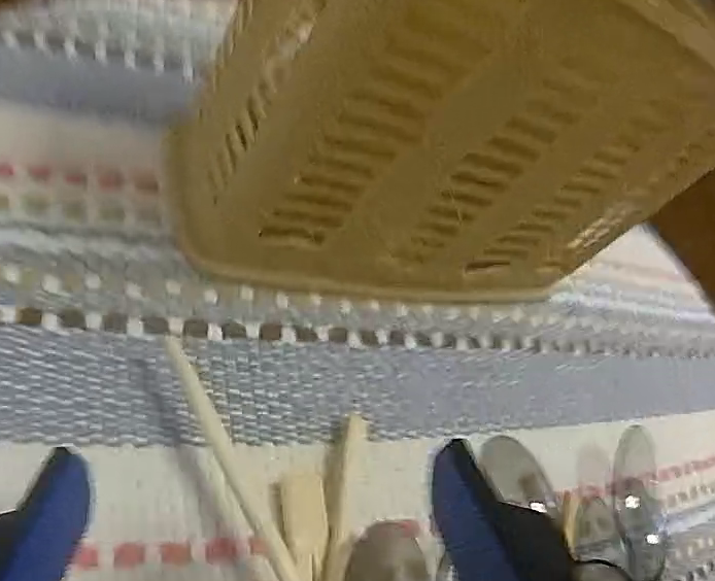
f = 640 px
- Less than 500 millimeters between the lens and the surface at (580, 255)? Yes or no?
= yes
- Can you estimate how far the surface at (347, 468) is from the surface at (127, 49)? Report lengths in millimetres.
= 183
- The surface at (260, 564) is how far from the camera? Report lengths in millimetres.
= 162
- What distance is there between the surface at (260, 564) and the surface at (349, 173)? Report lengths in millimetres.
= 112
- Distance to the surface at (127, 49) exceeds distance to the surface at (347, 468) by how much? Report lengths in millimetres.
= 50
